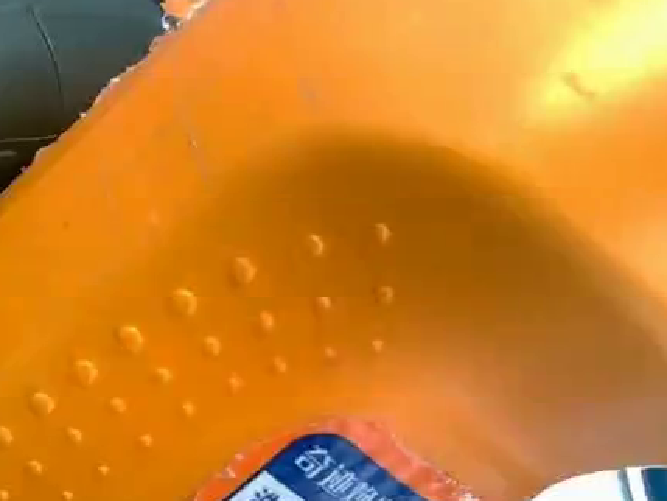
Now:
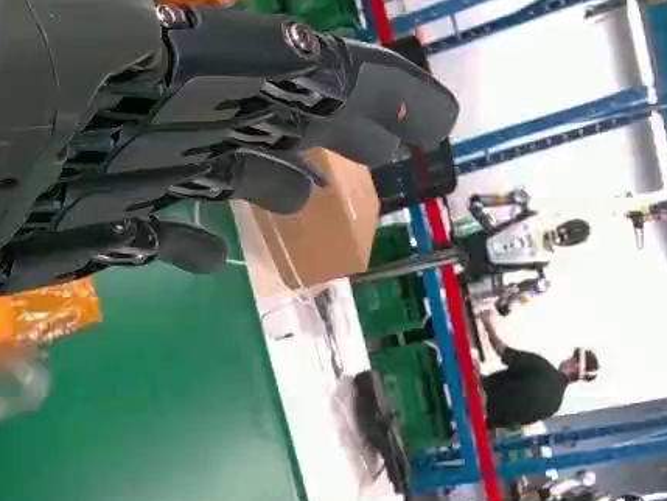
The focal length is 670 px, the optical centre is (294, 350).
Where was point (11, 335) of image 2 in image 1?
out of view
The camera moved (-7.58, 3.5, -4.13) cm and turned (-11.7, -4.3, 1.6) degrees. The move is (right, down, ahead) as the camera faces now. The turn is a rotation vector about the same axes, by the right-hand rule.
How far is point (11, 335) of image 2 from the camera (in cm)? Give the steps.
Match in image 1: out of view, so can't triangulate
Depth ≈ 41.5 cm
